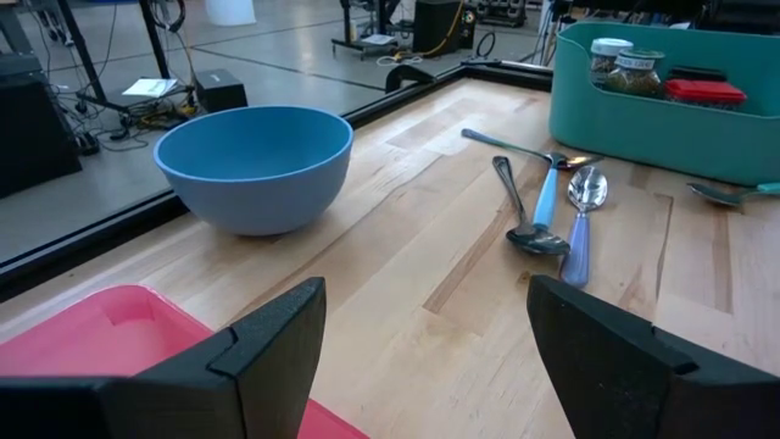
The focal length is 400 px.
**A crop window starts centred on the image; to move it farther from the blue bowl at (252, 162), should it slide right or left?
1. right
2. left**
1

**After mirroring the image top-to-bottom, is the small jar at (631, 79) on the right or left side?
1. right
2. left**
1

